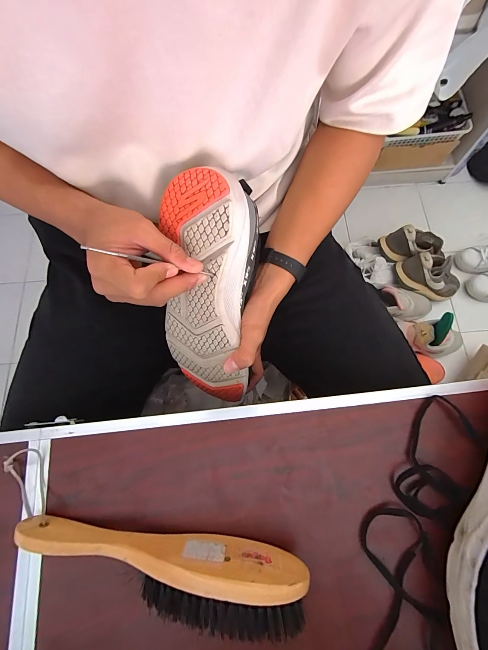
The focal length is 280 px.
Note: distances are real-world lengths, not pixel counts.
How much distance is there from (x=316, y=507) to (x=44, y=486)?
0.26 metres

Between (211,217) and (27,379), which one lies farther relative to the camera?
(27,379)

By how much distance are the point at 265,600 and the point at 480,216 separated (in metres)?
1.30

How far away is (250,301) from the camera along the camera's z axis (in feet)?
1.08

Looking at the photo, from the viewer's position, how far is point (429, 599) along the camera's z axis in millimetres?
230

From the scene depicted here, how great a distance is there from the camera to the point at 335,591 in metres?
0.24

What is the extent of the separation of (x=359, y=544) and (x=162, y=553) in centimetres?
17.2

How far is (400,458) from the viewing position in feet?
0.88

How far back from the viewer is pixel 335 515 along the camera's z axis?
255 mm

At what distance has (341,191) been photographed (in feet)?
1.06

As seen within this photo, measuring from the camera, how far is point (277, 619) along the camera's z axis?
203 mm

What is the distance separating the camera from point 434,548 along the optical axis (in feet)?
0.79

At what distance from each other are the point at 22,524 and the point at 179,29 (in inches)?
15.72

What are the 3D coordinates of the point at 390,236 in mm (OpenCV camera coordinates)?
(451, -272, 852)

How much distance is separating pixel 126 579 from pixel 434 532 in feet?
0.91

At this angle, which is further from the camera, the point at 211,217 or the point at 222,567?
the point at 211,217

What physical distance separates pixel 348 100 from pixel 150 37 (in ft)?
0.63

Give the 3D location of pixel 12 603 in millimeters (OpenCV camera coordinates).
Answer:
(-196, 236, 235)

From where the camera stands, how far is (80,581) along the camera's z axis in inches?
9.62

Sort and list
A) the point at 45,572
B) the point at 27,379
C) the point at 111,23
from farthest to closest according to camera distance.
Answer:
the point at 27,379, the point at 45,572, the point at 111,23

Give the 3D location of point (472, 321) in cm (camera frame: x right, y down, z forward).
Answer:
(74.1, -1.2, 89.9)

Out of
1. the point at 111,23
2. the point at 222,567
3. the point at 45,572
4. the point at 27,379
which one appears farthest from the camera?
the point at 27,379

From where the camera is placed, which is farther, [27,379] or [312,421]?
[27,379]
